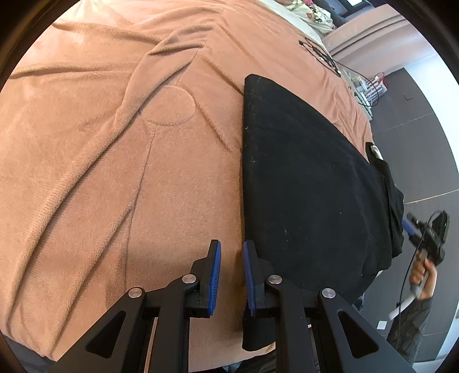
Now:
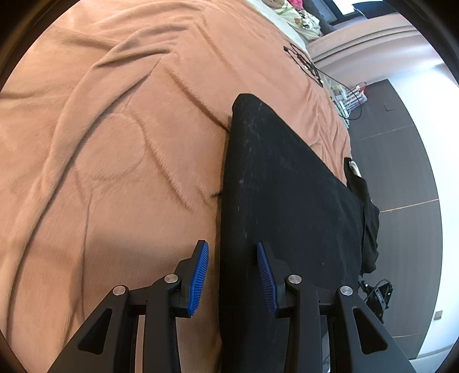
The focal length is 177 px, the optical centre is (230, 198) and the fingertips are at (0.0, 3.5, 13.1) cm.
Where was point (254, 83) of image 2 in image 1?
[275, 71]
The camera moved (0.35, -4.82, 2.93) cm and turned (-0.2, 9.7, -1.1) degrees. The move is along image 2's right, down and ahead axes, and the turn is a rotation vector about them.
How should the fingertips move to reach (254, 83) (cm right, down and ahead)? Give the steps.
Same point in image 1: (275, 71)
Lens distortion: too large to triangulate
Depth ≈ 21.7 cm
Right of the camera ≈ 3.6 cm
Down from the camera ≈ -16.8 cm
From the fingertips = (right, down, depth) - fingertips = (3.6, -16.8, 21.7) - (0.0, 3.5, 13.1) = (3.6, -20.3, 8.6) cm
Would the fingertips close on that exact spot? no
